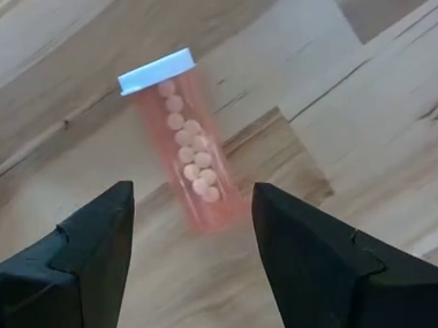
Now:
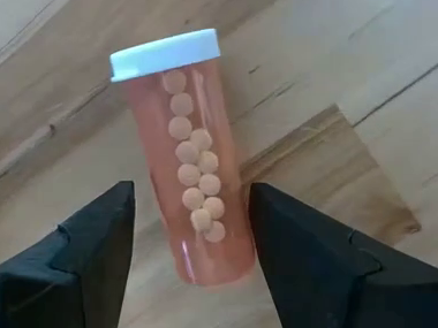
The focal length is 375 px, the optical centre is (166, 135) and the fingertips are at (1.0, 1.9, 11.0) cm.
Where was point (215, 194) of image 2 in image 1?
[208, 167]
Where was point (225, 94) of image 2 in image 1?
[202, 97]
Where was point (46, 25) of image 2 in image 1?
[66, 42]
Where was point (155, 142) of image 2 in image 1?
[157, 132]
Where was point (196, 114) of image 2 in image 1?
[186, 109]
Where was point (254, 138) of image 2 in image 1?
[222, 129]
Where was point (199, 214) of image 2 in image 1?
[198, 183]
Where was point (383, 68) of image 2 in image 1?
[307, 82]
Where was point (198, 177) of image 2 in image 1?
[194, 155]
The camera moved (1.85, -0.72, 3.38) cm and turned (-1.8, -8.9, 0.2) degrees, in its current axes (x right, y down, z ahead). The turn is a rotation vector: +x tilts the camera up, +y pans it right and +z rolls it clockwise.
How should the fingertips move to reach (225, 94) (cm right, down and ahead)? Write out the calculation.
Same point in image 1: (202, 97)
Lens distortion: small
With the camera's turn undone = (202, 97) rotated by (1.8, 8.9, -0.2) degrees = (262, 84)
Shift in x = 262 - 225 = 37 px
Pixels from centre = 262 - 166 = 96 px
Depth = (focal length * move right - pixels from centre * move ahead) / shift = (375 * 1.85 - 96 * 3.38) / 37 = (693.75 - 324.48) / 37 = 369.27 / 37 = 10.0 cm
Right of the camera = (x - centre x) * depth / focal length = (225 - 166) * 10.0 / 375 = 1.6 cm
Down from the camera = (y - centre y) * depth / focal length = (94 - 135) * 10.0 / 375 = -1.1 cm
From the fingertips = (right, down, depth) - fingertips = (1.6, -1.1, 10.0) - (1.0, 1.9, 11.0) = (0.6, -3.0, -1.0) cm
Between the fingers? no
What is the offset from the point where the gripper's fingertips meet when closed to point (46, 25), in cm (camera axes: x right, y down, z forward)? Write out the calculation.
Same point in image 1: (66, 42)
Lens distortion: small
With the camera's turn undone = (66, 42) rotated by (1.8, 8.9, -0.2) degrees = (125, 32)
Shift in x = 125 - 46 = 79 px
Pixels from centre = 125 - 166 = -41 px
Depth = (focal length * move right - pixels from centre * move ahead) / shift = (375 * 1.85 - (-41) * 3.38) / 79 = (693.75 - (-138.58)) / 79 = 832.33 / 79 = 10.5 cm
Right of the camera = (x - centre x) * depth / focal length = (46 - 166) * 10.5 / 375 = -3.4 cm
Down from the camera = (y - centre y) * depth / focal length = (25 - 135) * 10.5 / 375 = -3.1 cm
From the fingertips = (right, down, depth) - fingertips = (-3.4, -3.1, 10.5) - (1.0, 1.9, 11.0) = (-4.4, -5.0, -0.5) cm
Between the fingers? no
